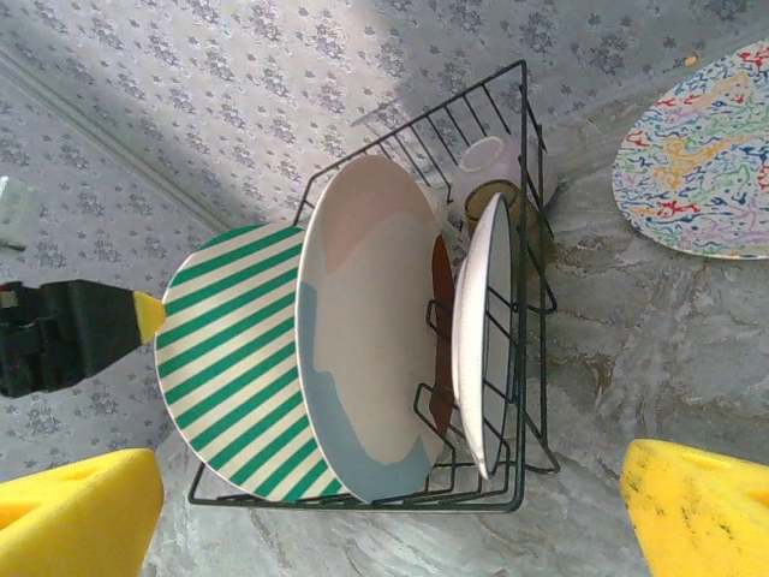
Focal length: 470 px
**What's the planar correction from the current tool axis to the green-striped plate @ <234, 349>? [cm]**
12.3 cm left, then 13.4 cm down

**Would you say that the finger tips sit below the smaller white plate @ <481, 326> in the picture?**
yes

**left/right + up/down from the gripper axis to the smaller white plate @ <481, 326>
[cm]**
5.0 cm right, then 5.2 cm down

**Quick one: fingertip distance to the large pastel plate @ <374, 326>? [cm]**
23.4 cm

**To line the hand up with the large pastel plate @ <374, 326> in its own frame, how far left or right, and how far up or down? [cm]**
0.8 cm left, then 9.1 cm down

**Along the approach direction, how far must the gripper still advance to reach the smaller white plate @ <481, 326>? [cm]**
14.6 cm

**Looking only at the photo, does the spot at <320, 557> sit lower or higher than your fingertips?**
lower

